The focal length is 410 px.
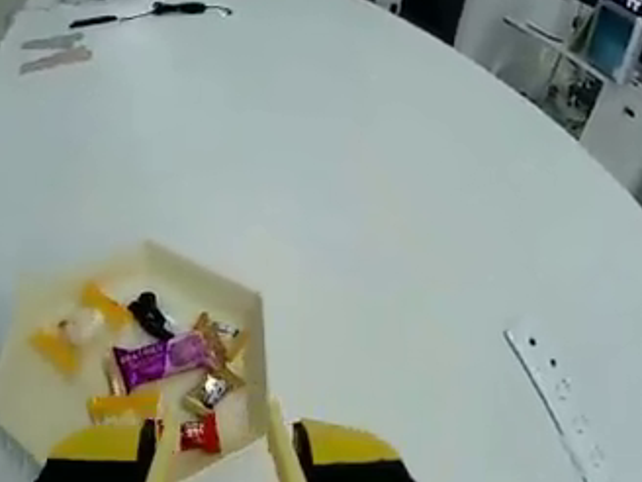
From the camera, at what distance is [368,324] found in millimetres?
365

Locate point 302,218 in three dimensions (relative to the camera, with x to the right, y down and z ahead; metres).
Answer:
(-0.020, -0.024, 0.442)

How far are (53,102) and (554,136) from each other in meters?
0.983

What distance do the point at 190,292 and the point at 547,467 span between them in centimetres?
36.4

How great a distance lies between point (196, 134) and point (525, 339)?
470 millimetres

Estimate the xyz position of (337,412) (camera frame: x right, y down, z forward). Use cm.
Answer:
(1.7, 13.2, 30.1)

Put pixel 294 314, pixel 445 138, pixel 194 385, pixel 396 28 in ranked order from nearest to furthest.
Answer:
pixel 194 385
pixel 294 314
pixel 445 138
pixel 396 28

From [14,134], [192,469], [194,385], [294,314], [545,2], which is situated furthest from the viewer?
[545,2]

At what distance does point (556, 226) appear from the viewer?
54.8cm

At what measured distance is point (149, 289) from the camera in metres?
0.331

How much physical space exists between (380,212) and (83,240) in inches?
12.84

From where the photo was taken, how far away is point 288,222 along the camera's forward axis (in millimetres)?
433

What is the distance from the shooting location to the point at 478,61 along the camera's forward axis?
2531 millimetres

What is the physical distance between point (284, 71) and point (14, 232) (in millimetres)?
539

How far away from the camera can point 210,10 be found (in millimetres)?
945

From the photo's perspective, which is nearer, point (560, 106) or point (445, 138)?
point (445, 138)

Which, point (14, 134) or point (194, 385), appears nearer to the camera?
point (194, 385)

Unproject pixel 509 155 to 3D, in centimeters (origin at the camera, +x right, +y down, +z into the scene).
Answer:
(33.8, -14.5, 66.2)

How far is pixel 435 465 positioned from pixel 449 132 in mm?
532

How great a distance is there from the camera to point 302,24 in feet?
3.128

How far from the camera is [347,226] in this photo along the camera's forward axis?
447 mm

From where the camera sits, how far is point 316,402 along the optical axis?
0.995 ft

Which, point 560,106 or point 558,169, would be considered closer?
point 558,169
